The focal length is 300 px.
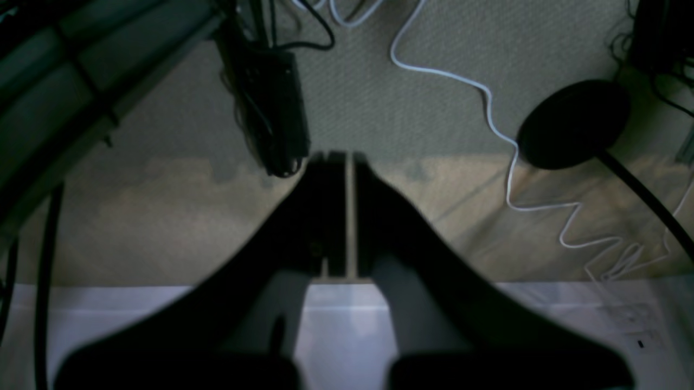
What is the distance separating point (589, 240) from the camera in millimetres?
821

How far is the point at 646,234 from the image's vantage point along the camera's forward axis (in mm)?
812

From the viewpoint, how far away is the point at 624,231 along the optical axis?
799 millimetres

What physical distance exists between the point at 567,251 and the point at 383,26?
2.669ft

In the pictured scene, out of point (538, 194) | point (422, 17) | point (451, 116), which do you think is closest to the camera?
point (422, 17)

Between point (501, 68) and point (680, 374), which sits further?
point (680, 374)

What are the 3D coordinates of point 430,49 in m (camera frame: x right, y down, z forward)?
(0.133, -0.236, 0.479)

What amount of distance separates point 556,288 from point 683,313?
1.146 feet

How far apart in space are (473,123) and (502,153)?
0.108 meters

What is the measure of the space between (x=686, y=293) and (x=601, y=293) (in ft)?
0.849

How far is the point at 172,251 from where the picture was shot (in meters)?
0.817

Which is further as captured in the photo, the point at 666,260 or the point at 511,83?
the point at 666,260

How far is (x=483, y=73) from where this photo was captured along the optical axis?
508 millimetres

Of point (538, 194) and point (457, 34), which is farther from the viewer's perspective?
point (538, 194)

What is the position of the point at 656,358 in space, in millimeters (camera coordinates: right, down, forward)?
(839, 444, 787)

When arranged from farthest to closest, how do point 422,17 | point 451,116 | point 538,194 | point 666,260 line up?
1. point 666,260
2. point 538,194
3. point 451,116
4. point 422,17

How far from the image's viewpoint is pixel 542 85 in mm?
525

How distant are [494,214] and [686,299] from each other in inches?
28.84

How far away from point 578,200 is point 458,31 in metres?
0.539

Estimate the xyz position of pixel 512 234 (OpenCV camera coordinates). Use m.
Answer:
(0.438, 0.103, 0.788)

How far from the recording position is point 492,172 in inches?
25.66

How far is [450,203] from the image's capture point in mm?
706

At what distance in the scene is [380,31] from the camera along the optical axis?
18.03 inches
